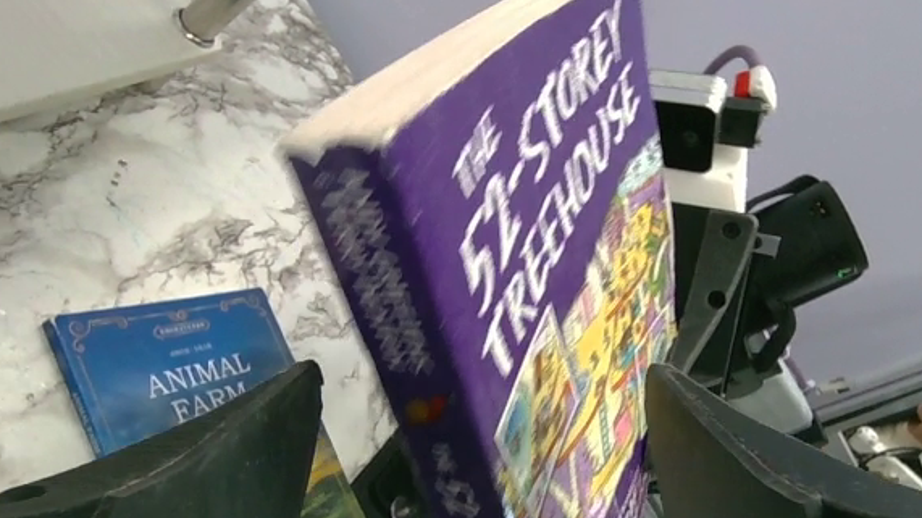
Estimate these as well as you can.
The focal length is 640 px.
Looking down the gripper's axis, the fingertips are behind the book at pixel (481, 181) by 8 millimeters.
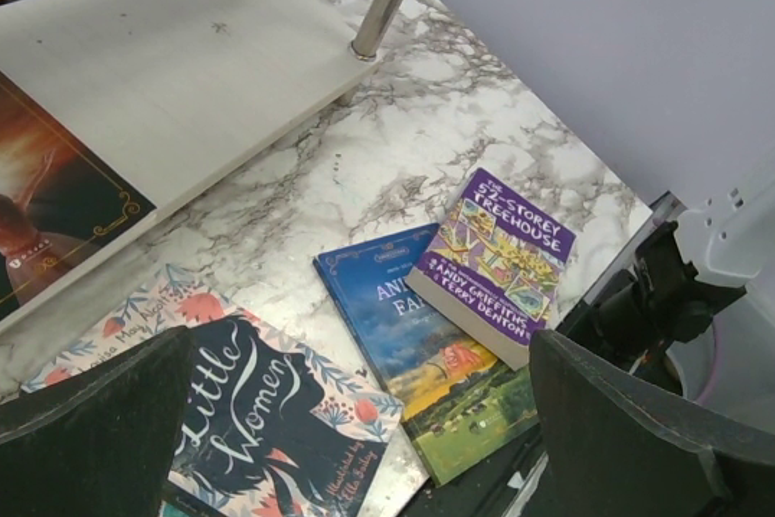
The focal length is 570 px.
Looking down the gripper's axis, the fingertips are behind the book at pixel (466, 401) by 136 millimeters.
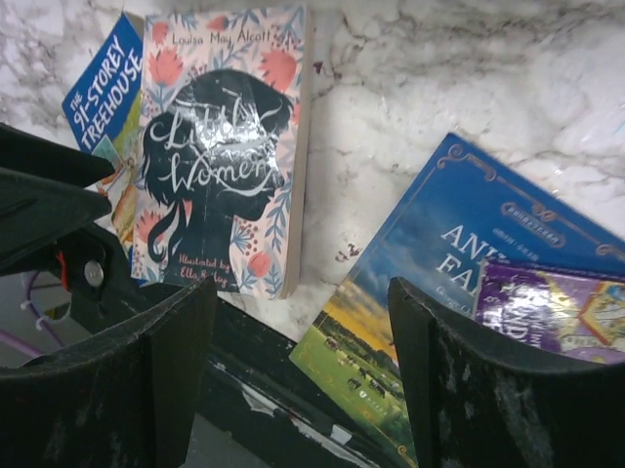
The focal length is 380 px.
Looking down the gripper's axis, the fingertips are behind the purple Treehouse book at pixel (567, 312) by 16 millimeters.
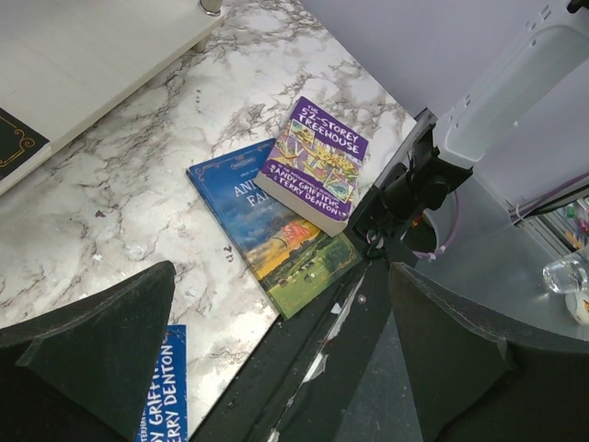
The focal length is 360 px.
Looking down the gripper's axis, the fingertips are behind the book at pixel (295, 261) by 168 millimeters.
